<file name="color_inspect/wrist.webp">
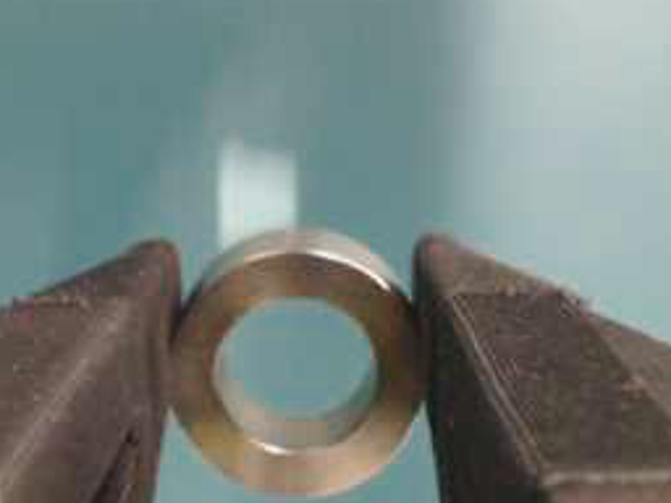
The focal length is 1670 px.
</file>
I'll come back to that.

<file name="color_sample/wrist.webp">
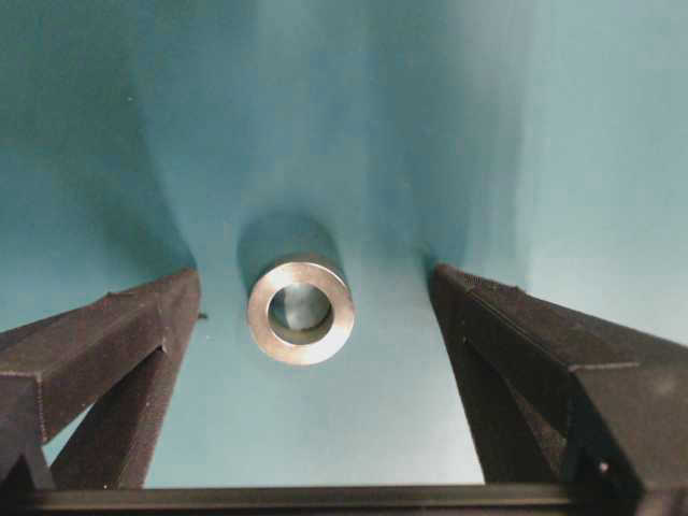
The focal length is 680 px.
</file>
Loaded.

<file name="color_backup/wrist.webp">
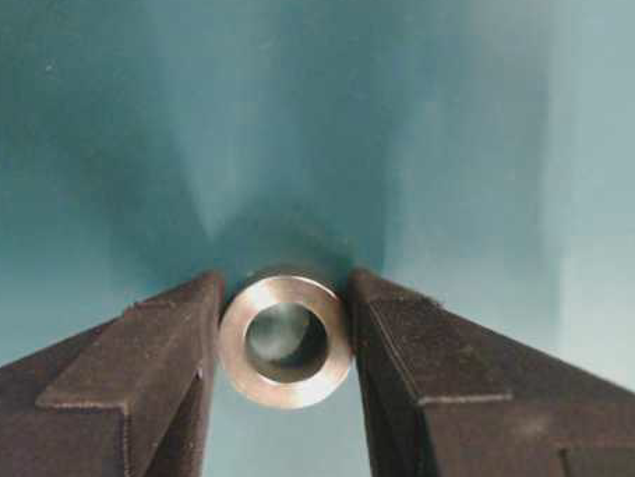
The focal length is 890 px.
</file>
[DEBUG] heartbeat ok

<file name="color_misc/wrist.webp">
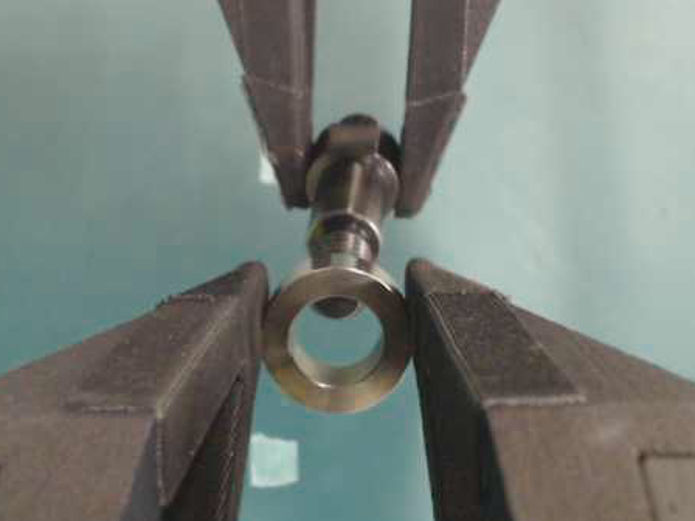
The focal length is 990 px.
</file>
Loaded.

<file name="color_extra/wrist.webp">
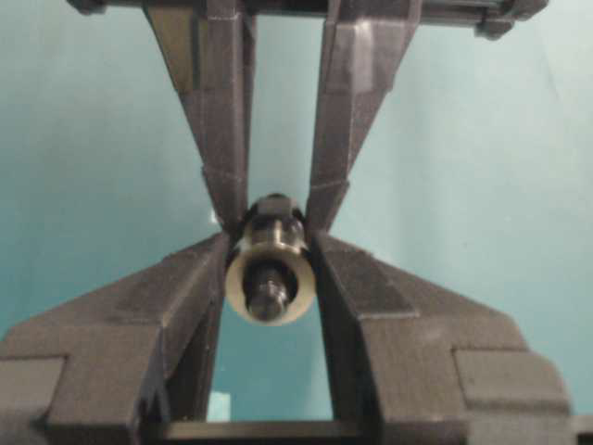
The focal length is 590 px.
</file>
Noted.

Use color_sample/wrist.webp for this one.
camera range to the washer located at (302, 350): 157 mm
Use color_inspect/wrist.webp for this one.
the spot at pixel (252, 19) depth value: 262 mm
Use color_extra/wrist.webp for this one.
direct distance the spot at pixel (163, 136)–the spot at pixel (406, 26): 154 mm
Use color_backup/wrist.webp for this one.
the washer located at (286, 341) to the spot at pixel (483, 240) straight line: 41 mm
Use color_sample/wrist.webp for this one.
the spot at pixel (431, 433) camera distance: 175 mm
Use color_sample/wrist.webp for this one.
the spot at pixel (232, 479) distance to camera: 177 mm
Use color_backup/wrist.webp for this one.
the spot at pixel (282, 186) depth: 161 mm
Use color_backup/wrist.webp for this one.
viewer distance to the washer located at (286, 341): 163 mm
